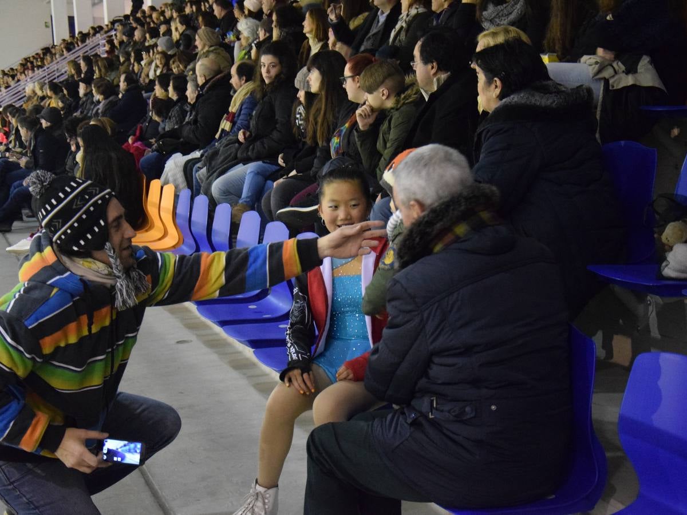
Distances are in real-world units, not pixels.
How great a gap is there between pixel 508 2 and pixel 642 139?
981 millimetres

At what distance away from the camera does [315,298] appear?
2.53 meters

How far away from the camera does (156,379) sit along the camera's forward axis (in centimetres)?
372

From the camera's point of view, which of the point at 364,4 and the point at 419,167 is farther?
the point at 364,4

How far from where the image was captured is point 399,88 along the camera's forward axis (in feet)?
12.5

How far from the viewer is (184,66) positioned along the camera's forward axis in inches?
336

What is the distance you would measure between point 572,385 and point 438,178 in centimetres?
57

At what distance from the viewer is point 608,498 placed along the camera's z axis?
211 cm

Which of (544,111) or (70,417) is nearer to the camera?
(70,417)

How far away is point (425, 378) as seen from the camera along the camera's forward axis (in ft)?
5.72

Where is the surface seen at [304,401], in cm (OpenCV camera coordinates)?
(-11, 43, 236)

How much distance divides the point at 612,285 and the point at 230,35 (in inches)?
275

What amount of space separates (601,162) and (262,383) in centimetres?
177

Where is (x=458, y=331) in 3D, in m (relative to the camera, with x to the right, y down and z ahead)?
(0.24, 0.15, 1.65)

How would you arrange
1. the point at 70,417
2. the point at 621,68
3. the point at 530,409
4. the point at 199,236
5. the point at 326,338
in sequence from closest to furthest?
the point at 530,409 < the point at 70,417 < the point at 326,338 < the point at 621,68 < the point at 199,236

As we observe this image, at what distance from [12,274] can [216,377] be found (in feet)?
11.1

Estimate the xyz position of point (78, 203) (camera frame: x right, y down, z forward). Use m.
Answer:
(-0.63, -0.13, 1.90)

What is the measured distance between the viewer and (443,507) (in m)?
1.77

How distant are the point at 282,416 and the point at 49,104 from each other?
11321 mm

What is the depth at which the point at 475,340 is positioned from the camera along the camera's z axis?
163cm

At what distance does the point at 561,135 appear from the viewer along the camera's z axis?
2.63m

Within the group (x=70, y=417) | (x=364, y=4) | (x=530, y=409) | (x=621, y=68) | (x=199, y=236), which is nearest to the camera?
(x=530, y=409)

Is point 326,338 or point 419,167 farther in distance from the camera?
point 326,338
